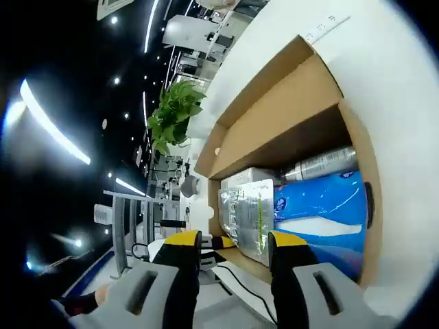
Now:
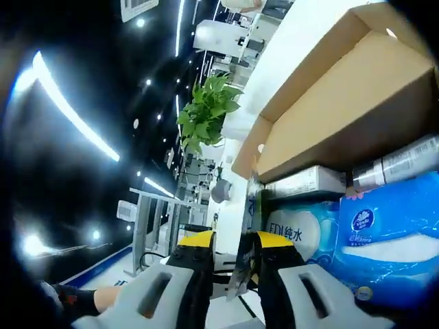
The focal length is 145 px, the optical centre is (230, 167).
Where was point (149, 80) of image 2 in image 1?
[117, 78]
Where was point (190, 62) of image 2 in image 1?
[158, 57]
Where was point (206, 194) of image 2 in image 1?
[176, 189]
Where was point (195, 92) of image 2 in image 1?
[162, 97]
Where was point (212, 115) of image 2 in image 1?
[177, 119]
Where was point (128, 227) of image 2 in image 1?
[106, 231]
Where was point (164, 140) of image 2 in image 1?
[132, 138]
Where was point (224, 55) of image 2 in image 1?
[192, 51]
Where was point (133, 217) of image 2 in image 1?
[109, 220]
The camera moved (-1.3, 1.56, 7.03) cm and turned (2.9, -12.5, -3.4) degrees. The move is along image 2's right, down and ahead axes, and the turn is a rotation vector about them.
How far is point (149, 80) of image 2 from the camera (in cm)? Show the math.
Same point in image 1: (117, 78)
Lens distortion: too large to triangulate
Depth ≈ 251.3 cm
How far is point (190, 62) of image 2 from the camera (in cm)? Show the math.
Same point in image 1: (158, 57)
Lens distortion: too large to triangulate
Depth ≈ 435.6 cm
